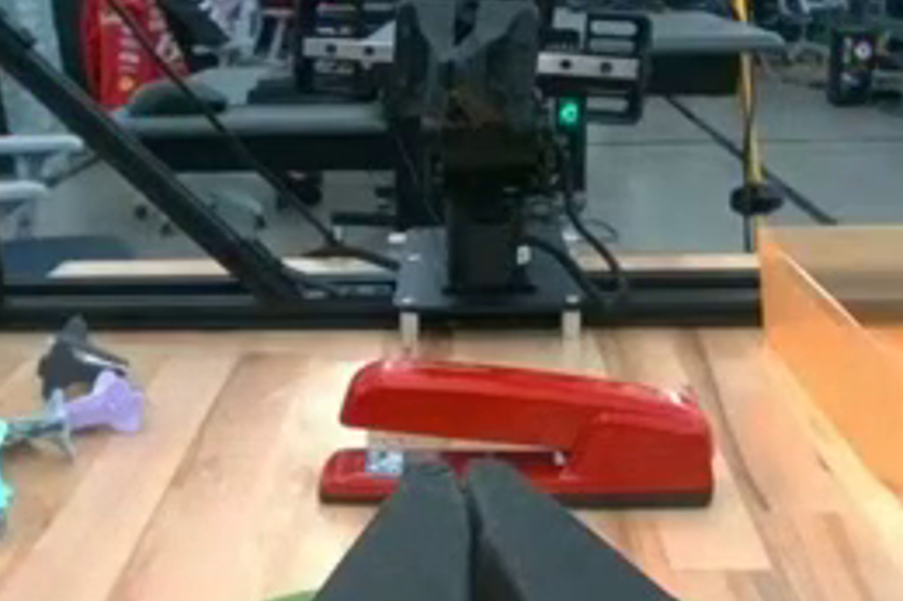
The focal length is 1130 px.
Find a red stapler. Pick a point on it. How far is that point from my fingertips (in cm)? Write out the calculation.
Where the fingertips would meet: pixel (464, 512), depth ≈ 10.9 cm
Red stapler: pixel (609, 435), depth ≈ 51.4 cm
Ahead = object depth - fingertip depth = 51.4 - 10.9 = 40.5 cm
Right of the fingertips ≈ 10.5 cm
Down from the fingertips ≈ 3.4 cm
Straight-line distance = sqrt(ahead^2 + right^2 + down^2) = sqrt(40.5^2 + 10.5^2 + 3.4^2) = 42.0 cm
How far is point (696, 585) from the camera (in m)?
0.455
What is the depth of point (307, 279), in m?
0.798
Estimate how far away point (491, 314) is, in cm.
75.9
